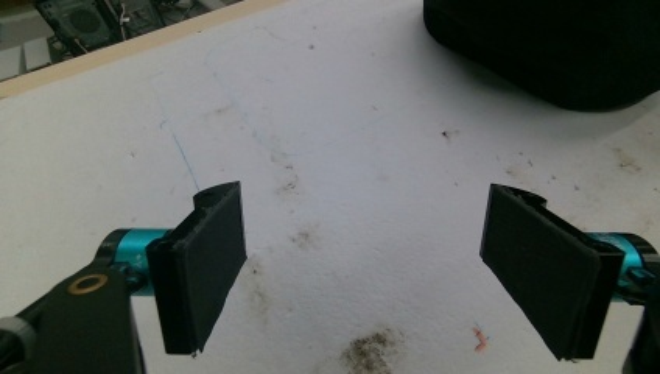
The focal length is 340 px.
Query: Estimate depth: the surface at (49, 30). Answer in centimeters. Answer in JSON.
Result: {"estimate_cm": 139.1}
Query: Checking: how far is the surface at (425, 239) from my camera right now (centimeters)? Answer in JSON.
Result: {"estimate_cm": 20.0}
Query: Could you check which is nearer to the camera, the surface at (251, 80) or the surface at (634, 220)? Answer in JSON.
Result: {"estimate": "surface at (634, 220)"}
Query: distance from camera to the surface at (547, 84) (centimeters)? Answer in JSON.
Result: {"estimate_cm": 25.3}
